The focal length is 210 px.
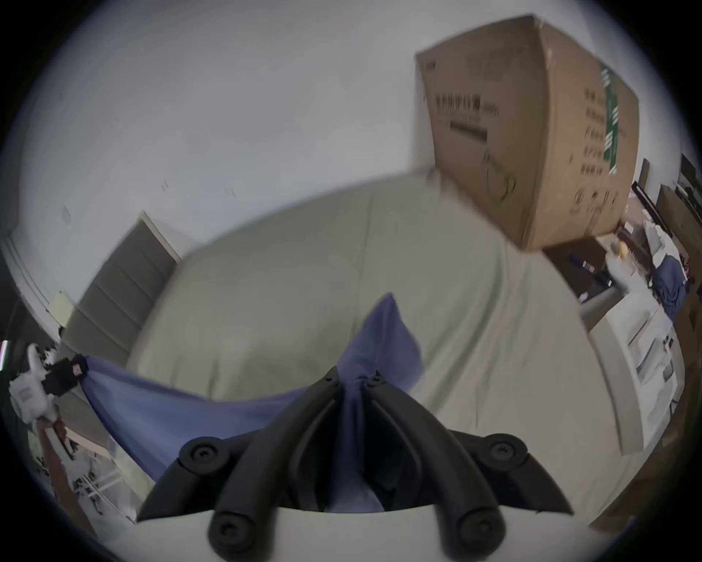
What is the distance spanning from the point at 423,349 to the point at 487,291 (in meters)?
0.17

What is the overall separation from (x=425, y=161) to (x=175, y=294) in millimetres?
1246

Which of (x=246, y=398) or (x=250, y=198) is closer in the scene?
(x=246, y=398)

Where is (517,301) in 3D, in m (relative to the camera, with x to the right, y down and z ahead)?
(0.313, 0.037, 0.310)

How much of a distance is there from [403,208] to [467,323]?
1.369ft

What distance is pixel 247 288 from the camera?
0.56 meters

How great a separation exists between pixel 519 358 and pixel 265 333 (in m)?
0.49

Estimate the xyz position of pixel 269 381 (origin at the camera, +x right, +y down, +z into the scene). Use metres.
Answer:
(-0.154, 0.191, 0.348)

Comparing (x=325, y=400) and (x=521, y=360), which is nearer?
(x=325, y=400)

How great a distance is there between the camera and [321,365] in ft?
1.14

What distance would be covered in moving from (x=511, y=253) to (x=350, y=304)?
1.267 feet

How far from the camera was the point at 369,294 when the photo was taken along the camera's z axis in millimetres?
421

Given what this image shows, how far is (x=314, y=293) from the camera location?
1.532 feet

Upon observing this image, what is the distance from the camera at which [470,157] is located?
0.48 m

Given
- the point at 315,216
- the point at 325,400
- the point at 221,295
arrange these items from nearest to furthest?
the point at 325,400 < the point at 221,295 < the point at 315,216

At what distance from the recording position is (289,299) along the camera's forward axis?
47.6 centimetres

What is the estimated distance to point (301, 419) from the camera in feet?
0.21

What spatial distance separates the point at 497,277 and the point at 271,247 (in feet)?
2.15

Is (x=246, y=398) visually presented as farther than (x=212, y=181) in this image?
No

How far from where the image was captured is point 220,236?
940 millimetres

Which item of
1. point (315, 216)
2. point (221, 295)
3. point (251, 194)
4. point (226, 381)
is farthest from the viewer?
point (251, 194)

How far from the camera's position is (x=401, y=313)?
1.224 feet

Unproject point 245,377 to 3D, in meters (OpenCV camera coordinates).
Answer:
(-0.216, 0.197, 0.365)
